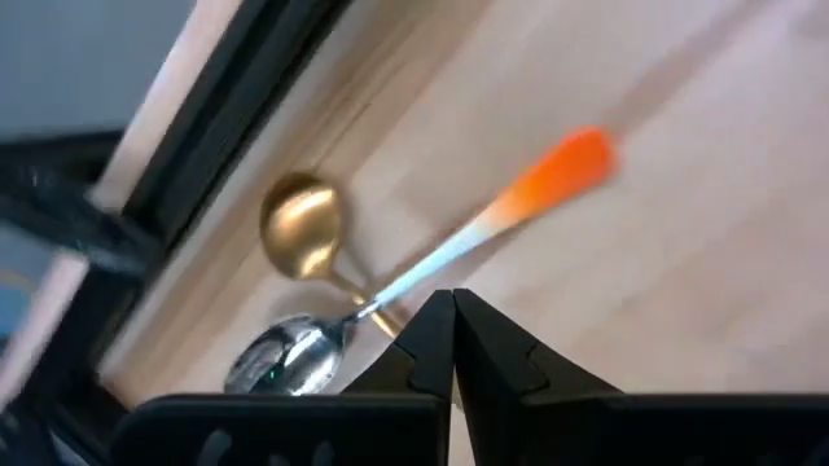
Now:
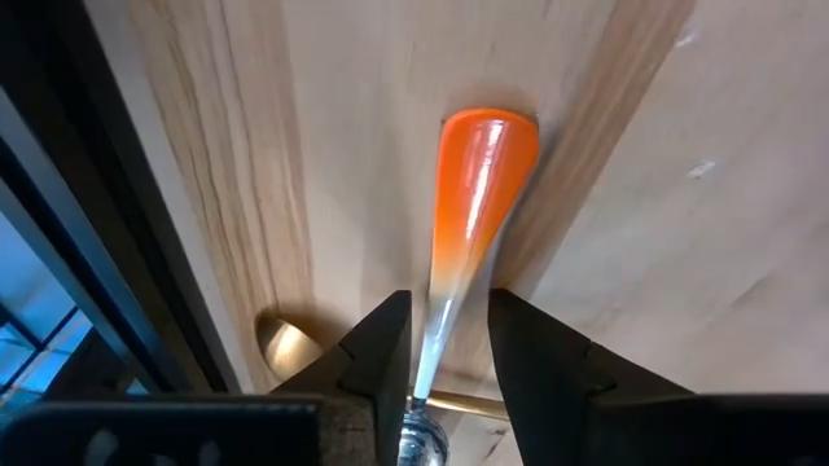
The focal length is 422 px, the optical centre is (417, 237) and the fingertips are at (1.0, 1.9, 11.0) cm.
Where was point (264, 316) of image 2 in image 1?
[297, 177]
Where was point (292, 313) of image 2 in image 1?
[325, 178]
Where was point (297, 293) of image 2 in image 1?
[339, 169]
